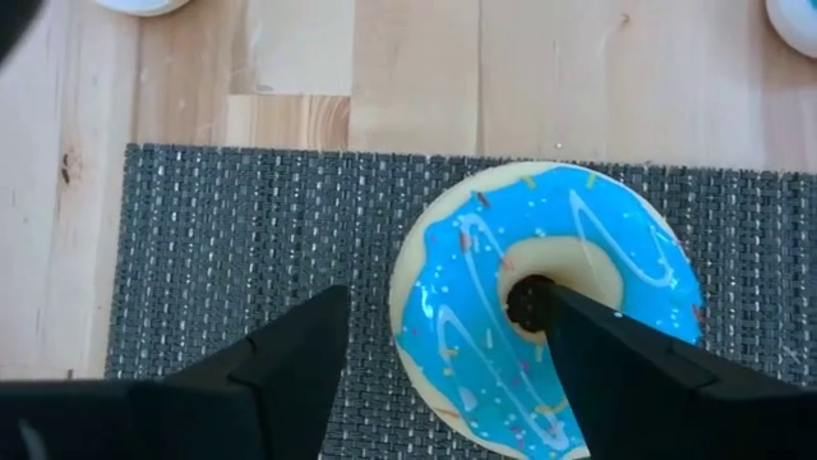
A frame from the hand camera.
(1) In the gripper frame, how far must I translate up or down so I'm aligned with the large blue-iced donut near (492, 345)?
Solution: down: 0.7cm
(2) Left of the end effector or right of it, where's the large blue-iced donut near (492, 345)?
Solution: right
